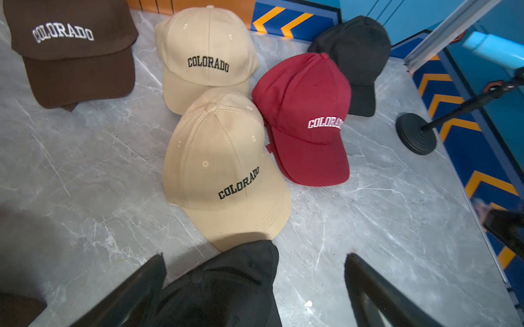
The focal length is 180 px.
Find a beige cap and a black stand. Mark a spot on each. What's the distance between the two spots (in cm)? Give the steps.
Beige cap: pixel (204, 44), depth ≈ 33.2 cm
Black stand: pixel (415, 133), depth ≈ 47.7 cm
Offset across the image ≈ 52.5 cm
Depth offset = 47.7 - 33.2 = 14.5 cm
Distance = sqrt(offset across the image^2 + depth offset^2) = sqrt(52.5^2 + 14.5^2) = 54.5 cm
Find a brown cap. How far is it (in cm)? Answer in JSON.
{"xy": [73, 39], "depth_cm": 29.6}
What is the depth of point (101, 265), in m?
0.254
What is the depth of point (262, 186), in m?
0.335
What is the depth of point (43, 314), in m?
0.225
